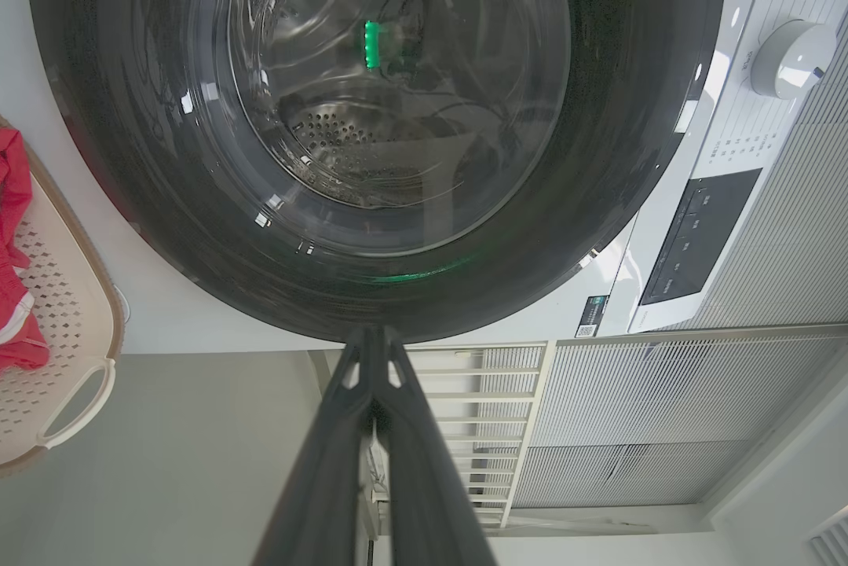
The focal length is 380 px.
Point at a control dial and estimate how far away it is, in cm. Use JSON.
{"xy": [789, 55], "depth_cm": 27.0}
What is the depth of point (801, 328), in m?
1.585
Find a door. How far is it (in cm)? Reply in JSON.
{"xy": [184, 220], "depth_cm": 35.7}
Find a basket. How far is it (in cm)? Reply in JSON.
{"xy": [76, 259], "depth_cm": 40.3}
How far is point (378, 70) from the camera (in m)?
0.335
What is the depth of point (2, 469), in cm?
32.7
